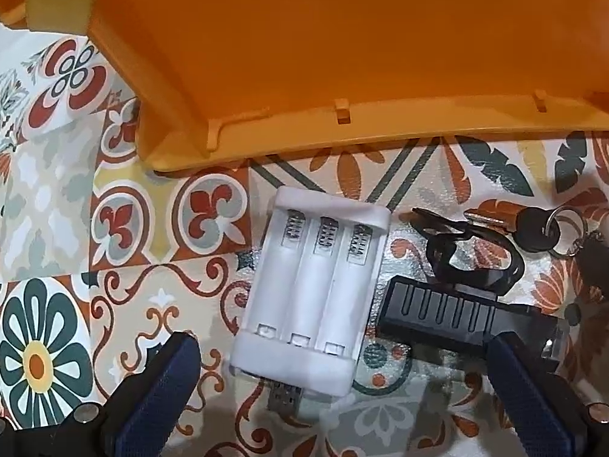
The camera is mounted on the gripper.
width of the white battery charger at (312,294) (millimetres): 48
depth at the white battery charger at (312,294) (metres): 0.147
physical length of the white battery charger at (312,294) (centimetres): 7.5
